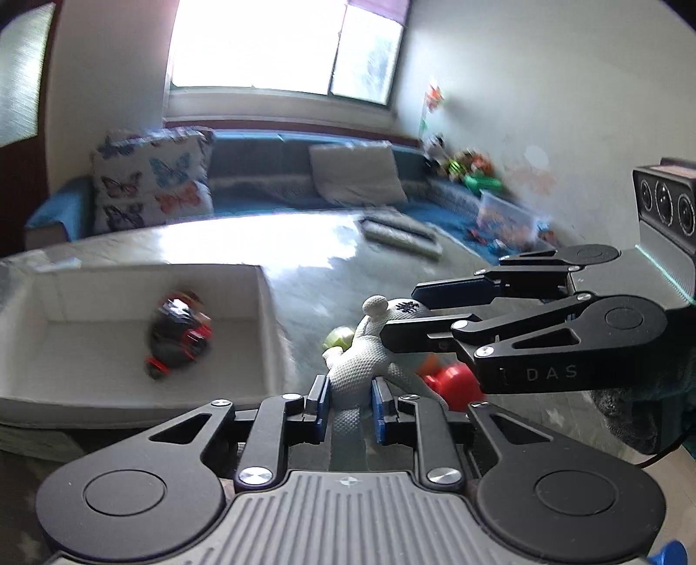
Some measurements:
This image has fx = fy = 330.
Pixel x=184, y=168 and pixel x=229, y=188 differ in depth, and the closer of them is pixel x=184, y=168.
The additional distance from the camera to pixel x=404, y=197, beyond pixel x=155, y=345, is 1.80 metres.
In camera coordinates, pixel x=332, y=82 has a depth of 2.38 metres.
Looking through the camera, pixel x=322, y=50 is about 2.17 metres away.
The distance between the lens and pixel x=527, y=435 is 0.07 metres.
